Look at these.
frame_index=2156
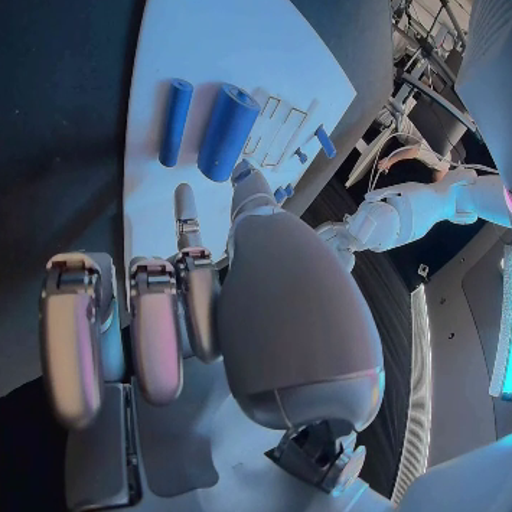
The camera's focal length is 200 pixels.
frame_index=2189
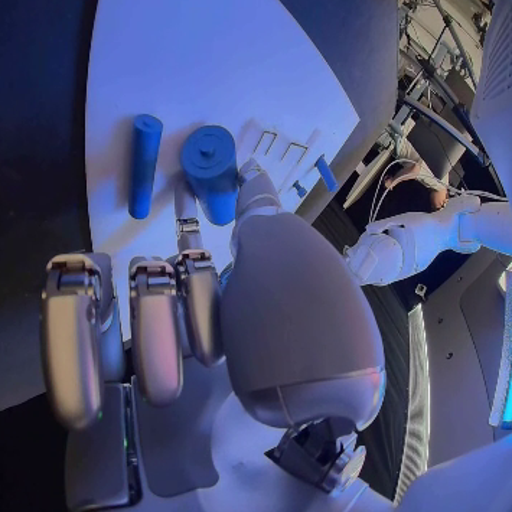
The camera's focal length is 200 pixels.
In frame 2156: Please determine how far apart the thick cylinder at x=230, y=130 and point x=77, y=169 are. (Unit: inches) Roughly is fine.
4
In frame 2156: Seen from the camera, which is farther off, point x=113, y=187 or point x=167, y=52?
point x=113, y=187
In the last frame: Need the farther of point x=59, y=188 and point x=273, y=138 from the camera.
point x=273, y=138
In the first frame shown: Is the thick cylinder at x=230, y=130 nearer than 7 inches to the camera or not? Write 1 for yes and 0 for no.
1
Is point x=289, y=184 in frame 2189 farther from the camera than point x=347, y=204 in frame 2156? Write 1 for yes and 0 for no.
0
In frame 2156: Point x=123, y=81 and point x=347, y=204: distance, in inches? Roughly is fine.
97
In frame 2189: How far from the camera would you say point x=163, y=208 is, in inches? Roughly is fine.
5
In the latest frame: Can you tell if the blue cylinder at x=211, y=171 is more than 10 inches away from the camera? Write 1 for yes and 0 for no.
0
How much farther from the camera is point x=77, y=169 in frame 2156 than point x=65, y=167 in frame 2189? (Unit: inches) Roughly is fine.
1
